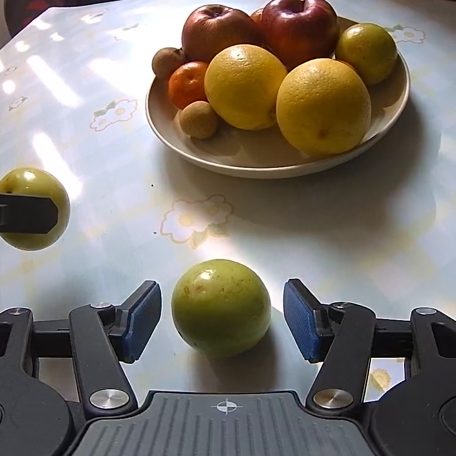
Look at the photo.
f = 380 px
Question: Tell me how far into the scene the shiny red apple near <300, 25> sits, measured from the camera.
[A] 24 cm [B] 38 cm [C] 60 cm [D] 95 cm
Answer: A

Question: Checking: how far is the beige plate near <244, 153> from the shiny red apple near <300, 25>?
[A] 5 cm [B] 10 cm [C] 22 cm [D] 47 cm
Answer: B

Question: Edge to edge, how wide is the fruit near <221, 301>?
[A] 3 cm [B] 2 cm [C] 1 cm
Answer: A

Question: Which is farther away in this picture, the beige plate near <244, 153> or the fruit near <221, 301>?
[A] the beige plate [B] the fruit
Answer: A

